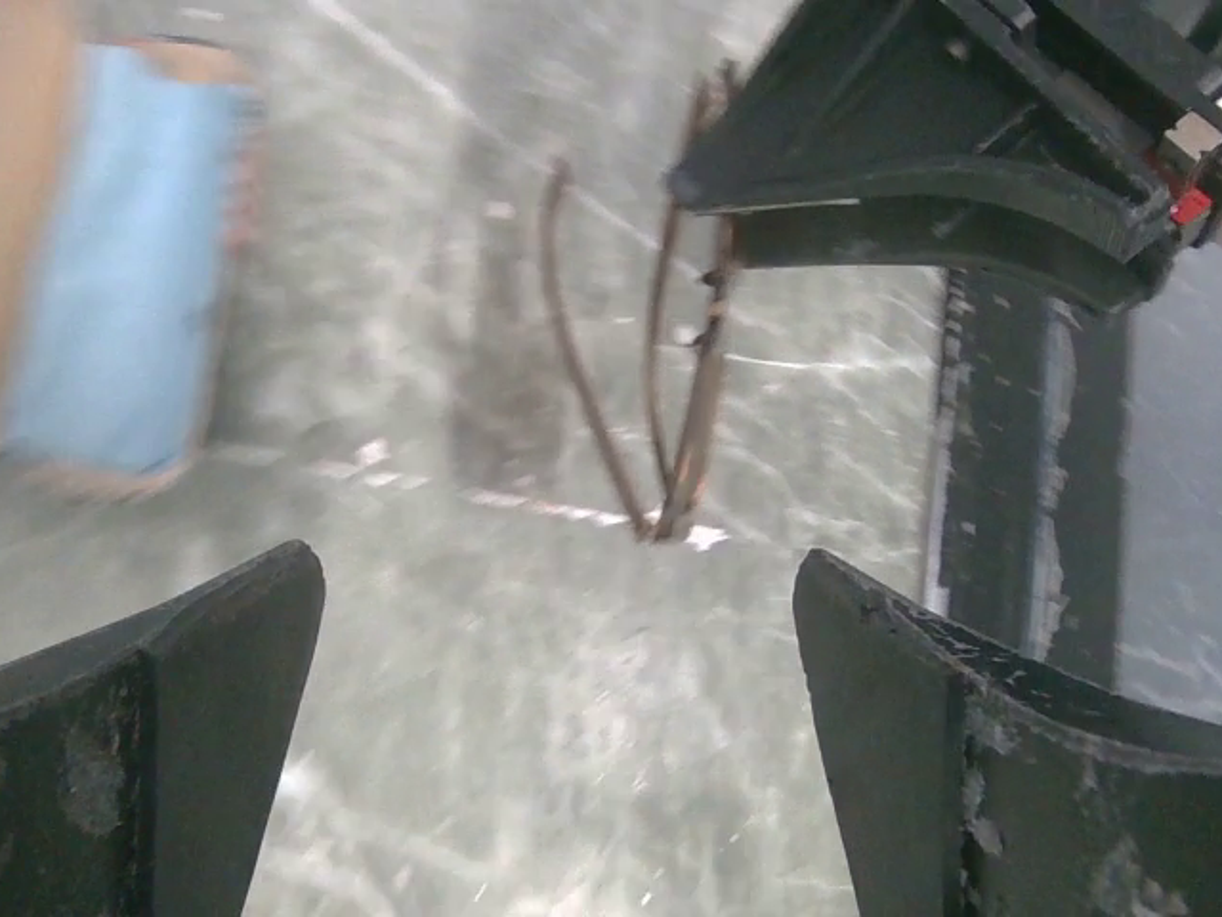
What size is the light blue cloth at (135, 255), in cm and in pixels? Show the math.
True size ≈ 13.6 cm
Endpoints: (92, 467), (172, 82)
Size in the image = √((172 − 92)² + (467 − 82)²) = 393 px
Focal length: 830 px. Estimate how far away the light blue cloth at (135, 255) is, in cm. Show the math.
Depth = focal length × true size / size in the image = 830 × 13.6 / 393 = 28.7 cm
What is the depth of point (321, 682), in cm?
30.2
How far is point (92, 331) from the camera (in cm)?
27.1
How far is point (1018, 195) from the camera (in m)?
0.187
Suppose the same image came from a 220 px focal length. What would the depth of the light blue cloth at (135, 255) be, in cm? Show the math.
Depth = focal length × true size / size in the image = 220 × 13.6 / 393 = 7.6 cm
